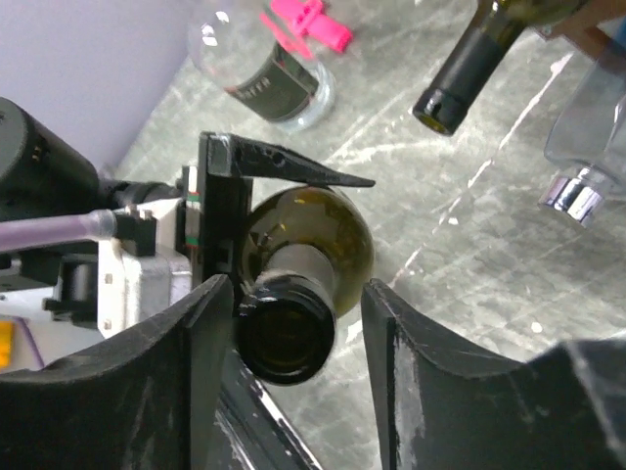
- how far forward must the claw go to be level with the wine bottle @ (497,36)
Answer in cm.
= 16.0
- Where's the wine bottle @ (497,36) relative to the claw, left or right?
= right
